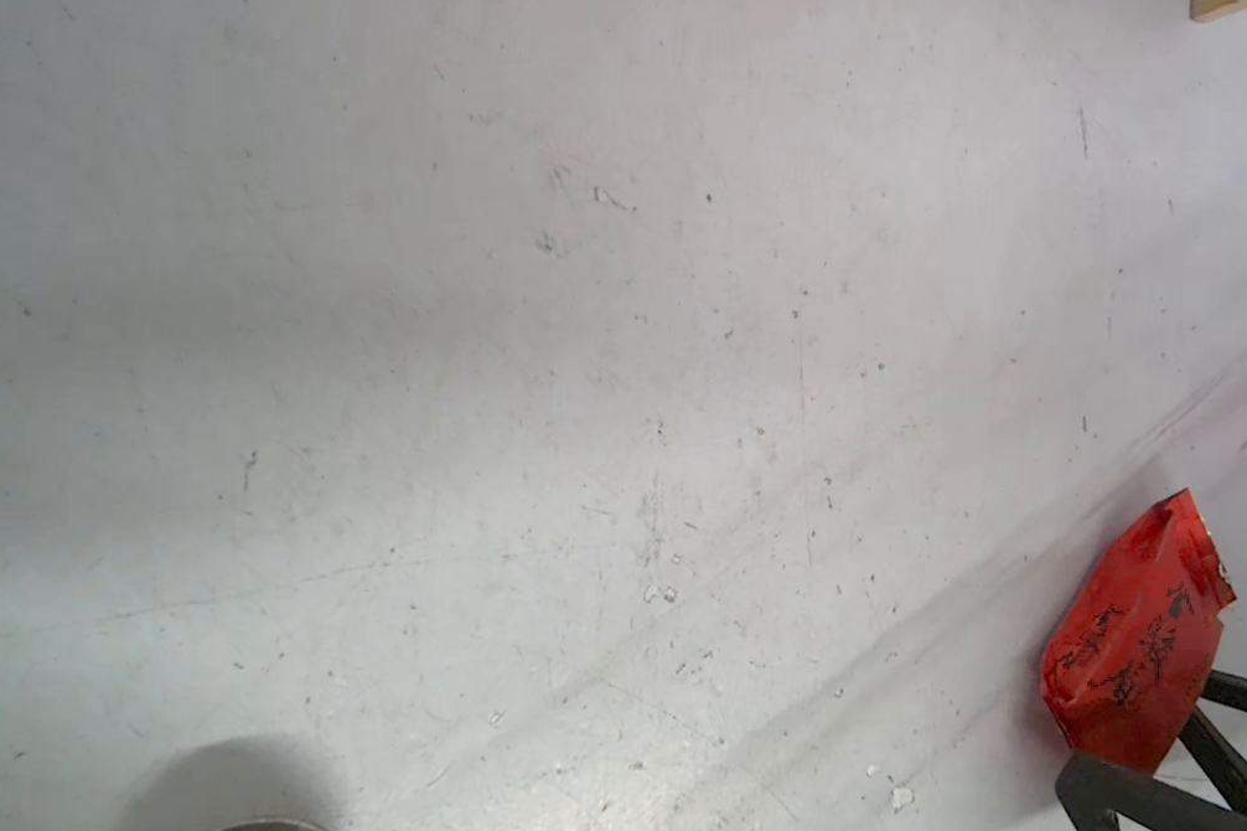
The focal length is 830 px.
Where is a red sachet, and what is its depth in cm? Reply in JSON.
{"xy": [1126, 666], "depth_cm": 25.8}
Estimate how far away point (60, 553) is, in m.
0.14
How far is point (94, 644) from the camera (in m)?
0.14
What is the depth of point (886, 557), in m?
0.23
